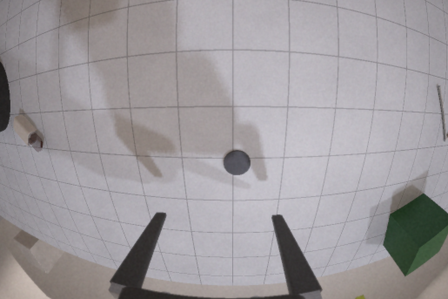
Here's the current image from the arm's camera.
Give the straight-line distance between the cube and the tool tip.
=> 19.6 centimeters
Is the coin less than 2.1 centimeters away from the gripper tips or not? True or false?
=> False
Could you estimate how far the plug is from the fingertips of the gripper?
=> 19.3 centimeters
